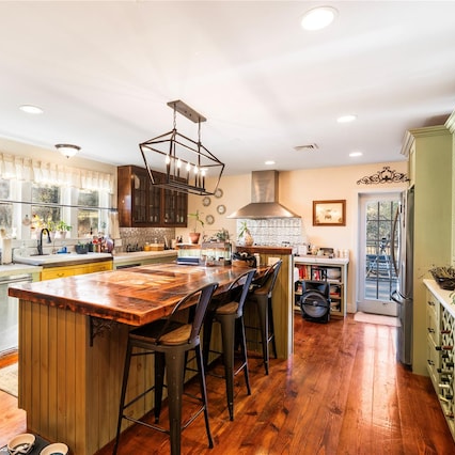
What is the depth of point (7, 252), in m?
3.85
